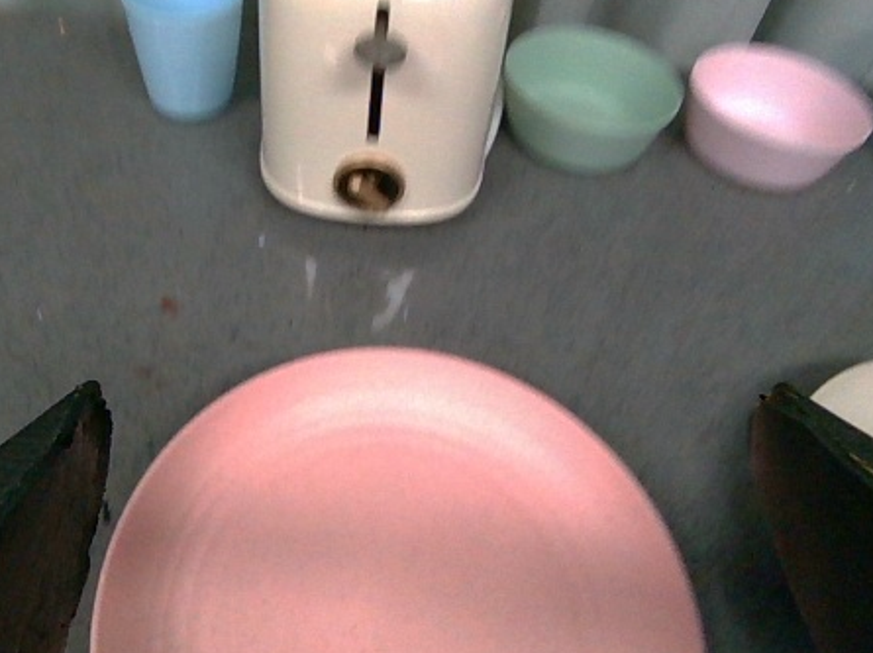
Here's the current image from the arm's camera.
up/down move to align with the pink plate seen at (x=381, y=526) (tool frame) (mm; use signs: + is down) ... 210
the pink plate seen at (x=381, y=526) z distance from camera (mm) ... 346
